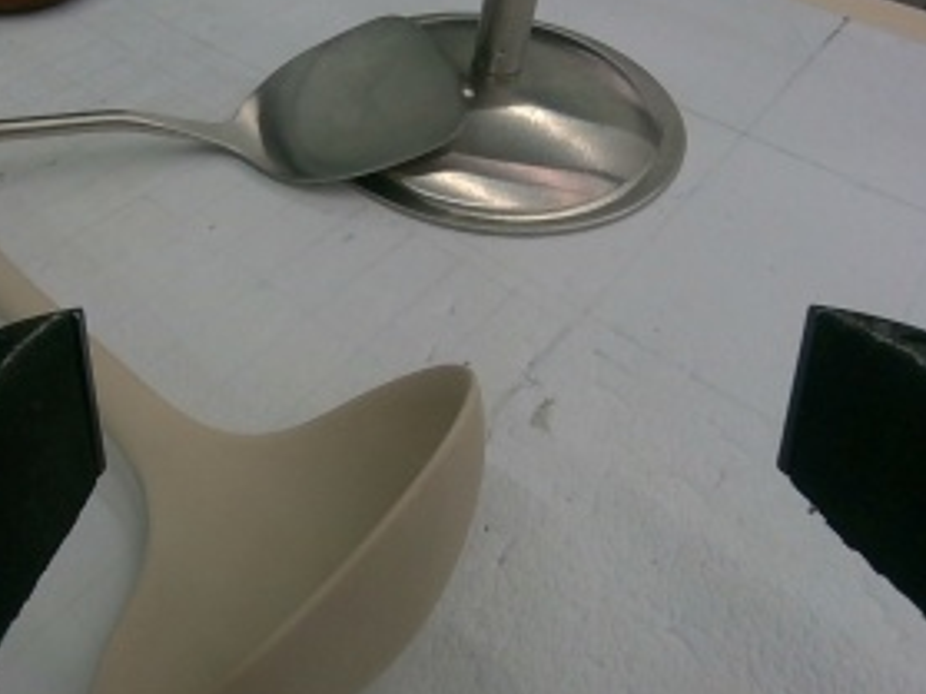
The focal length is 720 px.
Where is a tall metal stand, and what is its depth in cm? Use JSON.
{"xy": [565, 154], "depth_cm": 25.1}
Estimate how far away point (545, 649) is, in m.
0.150
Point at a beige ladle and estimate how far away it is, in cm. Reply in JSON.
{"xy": [310, 516], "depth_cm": 14.2}
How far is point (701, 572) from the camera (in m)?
0.162
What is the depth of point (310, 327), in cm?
20.7
